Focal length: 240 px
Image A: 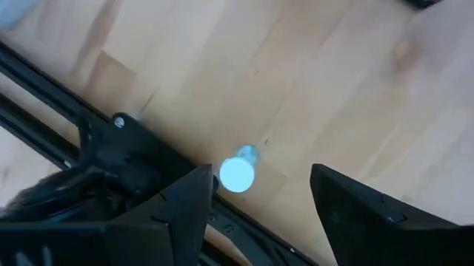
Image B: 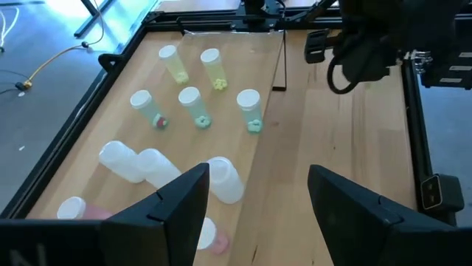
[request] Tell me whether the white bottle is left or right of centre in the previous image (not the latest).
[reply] left
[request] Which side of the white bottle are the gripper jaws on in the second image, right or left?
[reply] right
